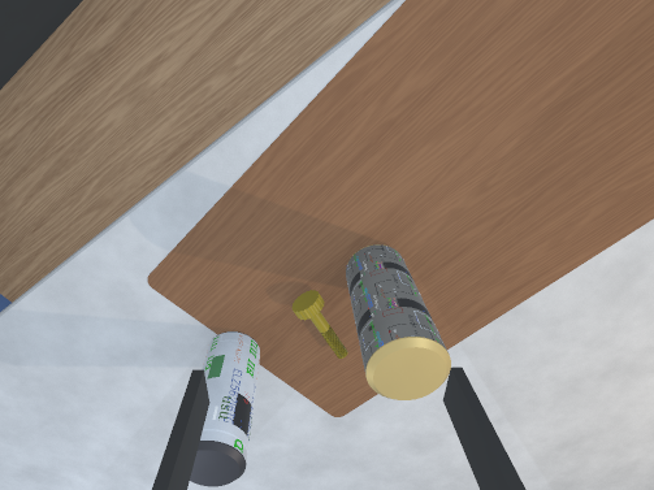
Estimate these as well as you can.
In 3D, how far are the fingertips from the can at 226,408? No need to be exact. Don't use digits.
seventeen centimetres
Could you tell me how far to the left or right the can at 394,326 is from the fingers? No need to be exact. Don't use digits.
right: five centimetres
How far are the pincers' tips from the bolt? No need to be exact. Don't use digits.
eighteen centimetres
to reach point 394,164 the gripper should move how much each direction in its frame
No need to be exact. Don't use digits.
right: six centimetres; up: five centimetres; forward: nineteen centimetres
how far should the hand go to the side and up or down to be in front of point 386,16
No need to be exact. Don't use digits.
right: five centimetres; up: fourteen centimetres
